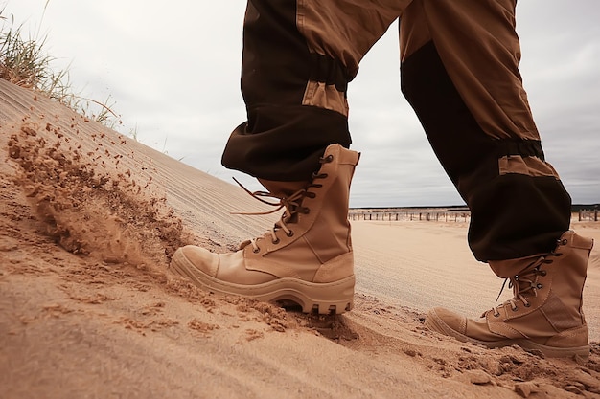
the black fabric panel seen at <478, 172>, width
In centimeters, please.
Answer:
That'd be about 16.4 cm.
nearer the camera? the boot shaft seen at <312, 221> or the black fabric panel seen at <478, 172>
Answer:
The boot shaft is in front.
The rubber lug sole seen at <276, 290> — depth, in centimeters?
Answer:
Roughly 83.4 cm.
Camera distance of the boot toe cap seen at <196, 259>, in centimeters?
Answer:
Close to 85.5 cm.
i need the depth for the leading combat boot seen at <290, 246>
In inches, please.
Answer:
Close to 33.5 in.
